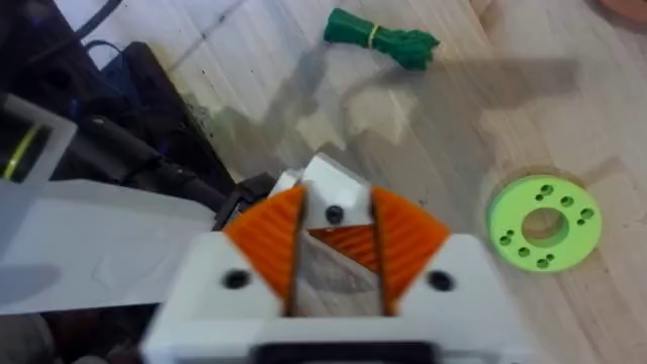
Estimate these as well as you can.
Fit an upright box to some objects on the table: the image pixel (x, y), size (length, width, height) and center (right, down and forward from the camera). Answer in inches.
green zip tie bundle: [411, 50], [3.8, 1.2, 0.7], [1.9, -4.9, 12.6] in
lime green ring: [580, 233], [3.6, 3.4, 0.8], [7.8, 1.4, 13.2] in

